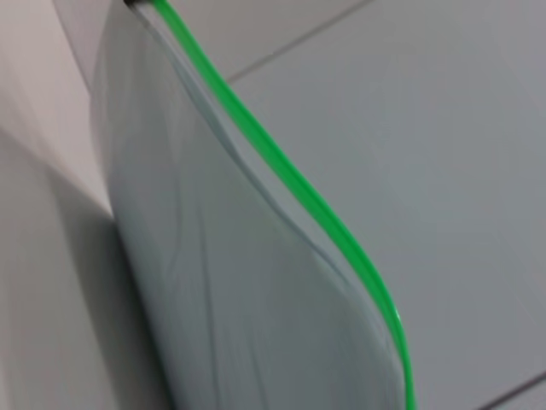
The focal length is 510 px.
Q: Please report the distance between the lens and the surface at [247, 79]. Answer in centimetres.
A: Around 53.5cm.
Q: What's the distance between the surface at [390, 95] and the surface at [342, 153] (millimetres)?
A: Around 74mm.
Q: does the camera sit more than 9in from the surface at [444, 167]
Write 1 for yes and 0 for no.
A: 1
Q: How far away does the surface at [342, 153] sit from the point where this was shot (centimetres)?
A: Around 47.4cm.
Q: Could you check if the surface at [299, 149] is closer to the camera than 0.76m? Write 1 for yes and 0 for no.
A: 1
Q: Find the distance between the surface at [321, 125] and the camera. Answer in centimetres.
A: Around 49.4cm.
